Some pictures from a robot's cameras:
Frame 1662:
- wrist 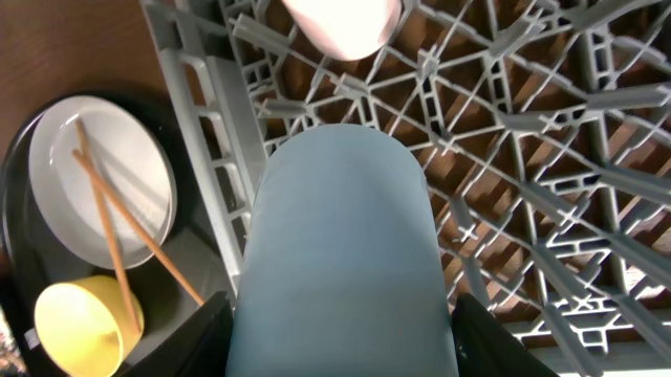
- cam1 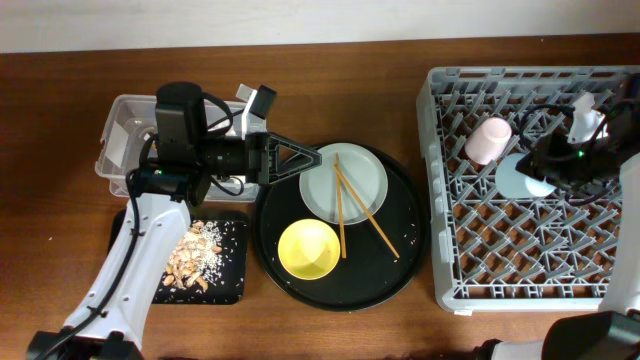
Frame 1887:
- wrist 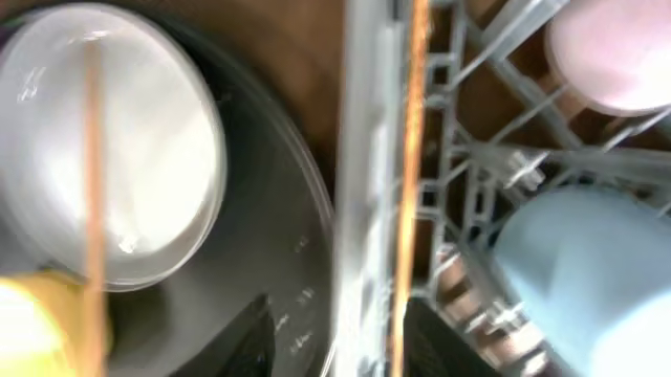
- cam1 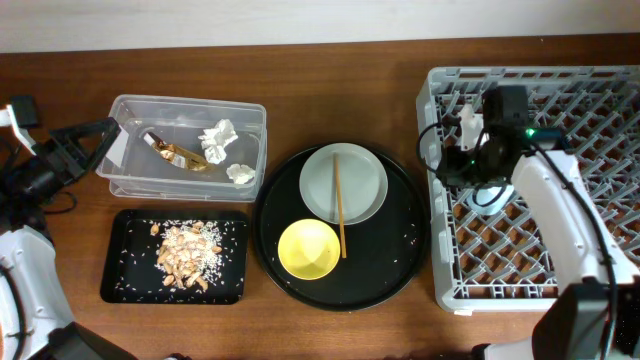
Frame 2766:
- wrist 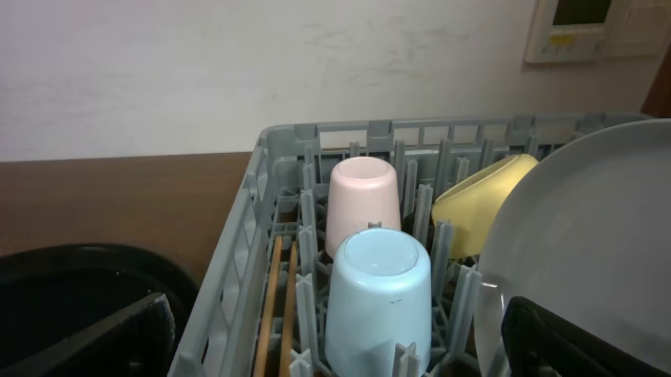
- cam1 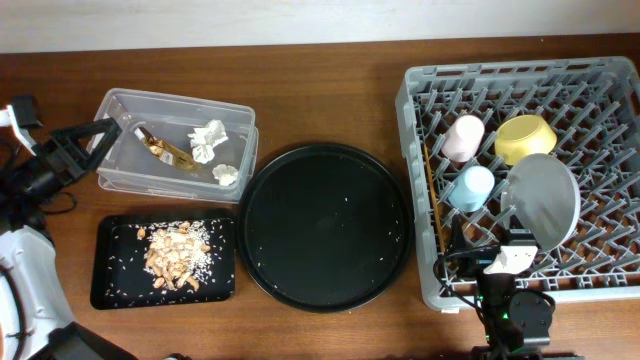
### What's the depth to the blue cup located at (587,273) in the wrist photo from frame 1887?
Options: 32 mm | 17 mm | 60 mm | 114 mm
114 mm

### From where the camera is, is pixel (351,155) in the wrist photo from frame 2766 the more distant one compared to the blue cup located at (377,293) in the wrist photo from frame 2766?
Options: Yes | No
Yes

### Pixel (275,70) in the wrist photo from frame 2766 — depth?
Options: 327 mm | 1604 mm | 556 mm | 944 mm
556 mm

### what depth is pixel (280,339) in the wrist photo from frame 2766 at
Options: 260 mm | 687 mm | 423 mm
260 mm

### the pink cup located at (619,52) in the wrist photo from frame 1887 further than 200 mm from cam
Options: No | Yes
No

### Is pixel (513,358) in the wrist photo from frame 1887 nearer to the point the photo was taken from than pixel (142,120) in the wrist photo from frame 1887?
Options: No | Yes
Yes

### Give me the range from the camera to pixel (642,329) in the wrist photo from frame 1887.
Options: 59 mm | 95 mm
95 mm

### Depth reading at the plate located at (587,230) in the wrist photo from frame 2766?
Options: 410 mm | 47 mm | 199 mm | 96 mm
199 mm

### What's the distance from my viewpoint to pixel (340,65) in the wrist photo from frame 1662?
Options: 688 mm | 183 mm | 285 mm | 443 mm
285 mm

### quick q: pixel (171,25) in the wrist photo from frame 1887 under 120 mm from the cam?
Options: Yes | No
No

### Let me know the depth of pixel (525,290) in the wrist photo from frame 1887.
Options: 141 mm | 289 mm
141 mm

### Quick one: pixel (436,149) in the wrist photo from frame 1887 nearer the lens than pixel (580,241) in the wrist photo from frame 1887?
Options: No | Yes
No

